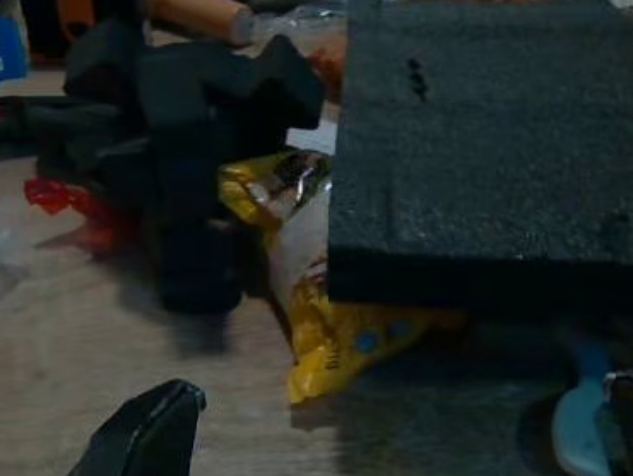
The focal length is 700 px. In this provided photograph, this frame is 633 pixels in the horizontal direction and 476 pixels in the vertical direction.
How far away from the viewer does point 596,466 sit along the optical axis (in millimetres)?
198

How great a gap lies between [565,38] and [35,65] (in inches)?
14.42

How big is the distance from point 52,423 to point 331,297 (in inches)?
4.11

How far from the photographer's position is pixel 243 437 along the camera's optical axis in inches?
8.60

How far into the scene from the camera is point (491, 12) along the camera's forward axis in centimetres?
35.7

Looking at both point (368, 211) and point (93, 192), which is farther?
point (93, 192)

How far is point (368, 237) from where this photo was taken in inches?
7.43

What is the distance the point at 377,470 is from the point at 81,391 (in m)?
0.104

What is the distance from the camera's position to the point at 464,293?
0.609ft

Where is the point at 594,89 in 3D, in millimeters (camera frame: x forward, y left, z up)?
(271, -108, 57)

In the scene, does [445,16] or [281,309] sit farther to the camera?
[445,16]

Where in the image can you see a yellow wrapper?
(320, 314)

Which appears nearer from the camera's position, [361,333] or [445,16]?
[361,333]

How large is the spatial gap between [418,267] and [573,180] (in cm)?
6.7

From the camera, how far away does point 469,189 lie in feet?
0.695

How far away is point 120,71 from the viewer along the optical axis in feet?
0.844

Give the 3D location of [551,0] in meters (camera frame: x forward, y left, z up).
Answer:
(0.380, -0.127, 0.127)

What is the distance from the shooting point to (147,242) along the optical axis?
0.278 metres
